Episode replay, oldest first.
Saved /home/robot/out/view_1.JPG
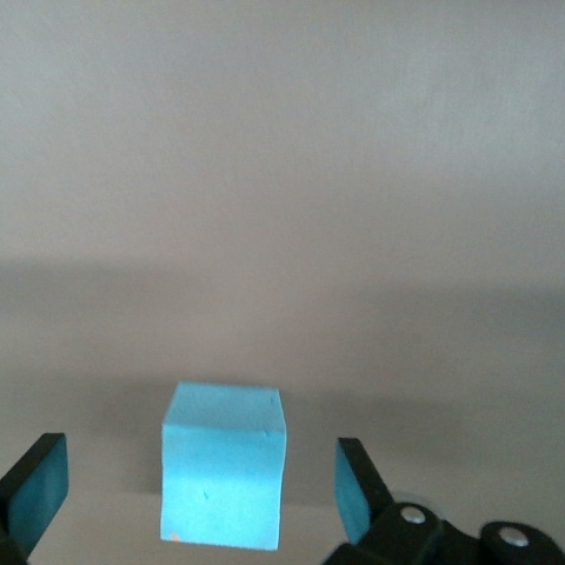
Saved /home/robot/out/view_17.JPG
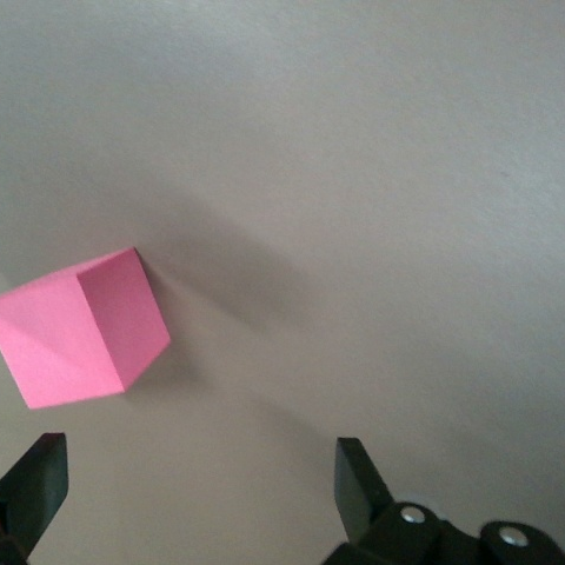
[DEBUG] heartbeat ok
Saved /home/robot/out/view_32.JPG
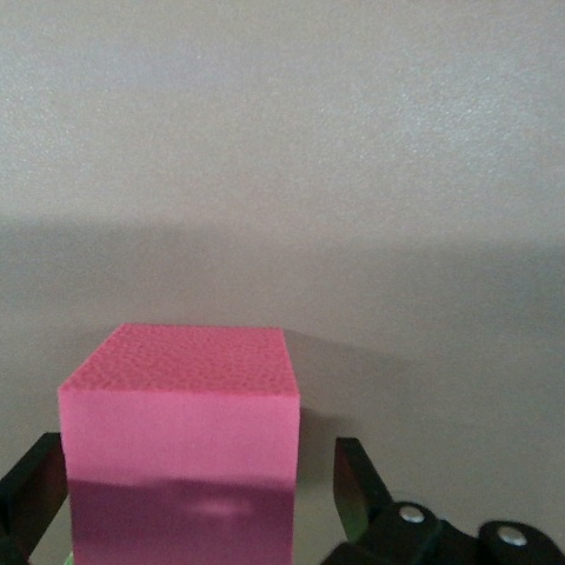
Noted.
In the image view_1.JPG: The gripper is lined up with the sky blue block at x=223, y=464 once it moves 0 inches right and 1 inch down.
